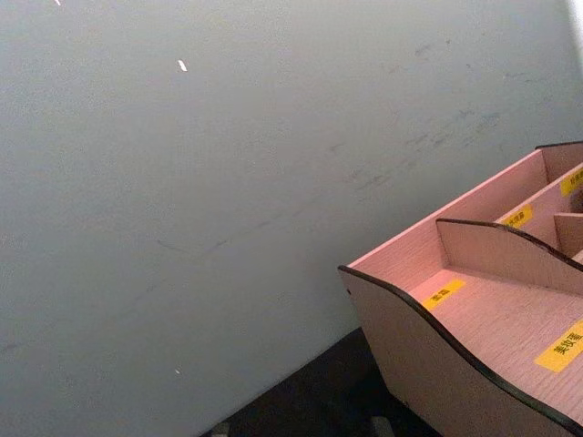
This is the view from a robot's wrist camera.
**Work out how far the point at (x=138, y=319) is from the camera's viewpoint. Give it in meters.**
0.357 m.

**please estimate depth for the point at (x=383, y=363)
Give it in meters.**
Around 0.323 m.

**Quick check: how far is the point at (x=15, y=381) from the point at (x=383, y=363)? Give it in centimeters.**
~33.7 cm

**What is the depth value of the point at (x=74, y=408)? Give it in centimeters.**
Its depth is about 34.8 cm.

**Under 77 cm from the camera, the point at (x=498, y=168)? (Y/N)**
Y.

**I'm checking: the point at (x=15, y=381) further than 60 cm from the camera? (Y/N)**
N.

